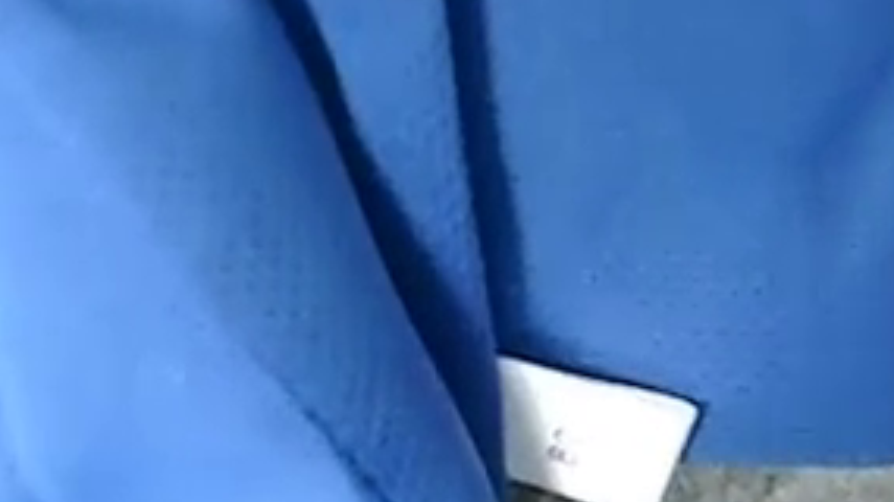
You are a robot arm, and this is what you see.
How broad is the white tag at x=597, y=440?
-> 1.7 cm.
